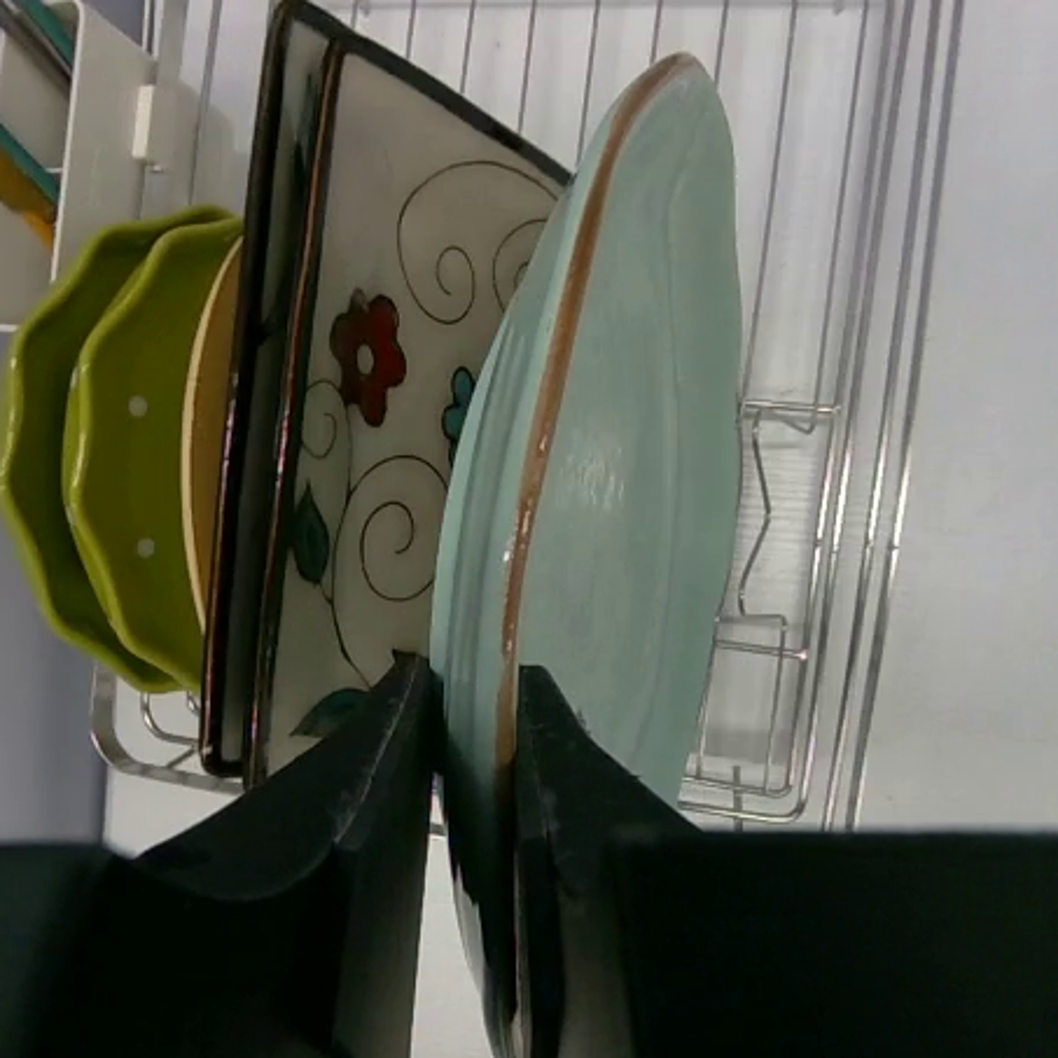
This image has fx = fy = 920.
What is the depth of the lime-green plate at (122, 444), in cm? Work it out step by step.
Actual span ~ 13.8 cm
Edges: (125, 646), (160, 239)
Span in the image = sqrt((160 - 125)**2 + (646 - 239)**2) = 409 px
Distance from the camera = focal length * actual span / span in the image = 920 * 13.8 / 409 = 31.0 cm
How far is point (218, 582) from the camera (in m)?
0.24
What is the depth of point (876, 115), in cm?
41.3
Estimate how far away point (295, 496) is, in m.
0.24
